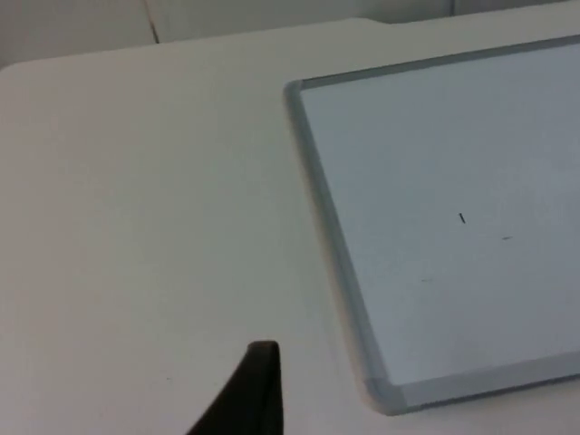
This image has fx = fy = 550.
- estimated 3D distance, the point at 335,343 to the point at 76,73: 19 inches
- the point at 521,302 z distance from camera: 17 inches
- less depth (the point at 175,348 vs the point at 478,175): the point at 175,348
- nearer item, the point at 535,143 vs the point at 76,73: the point at 535,143
- the point at 386,237 z distance from camera: 19 inches
- estimated depth of the point at 335,343: 17 inches
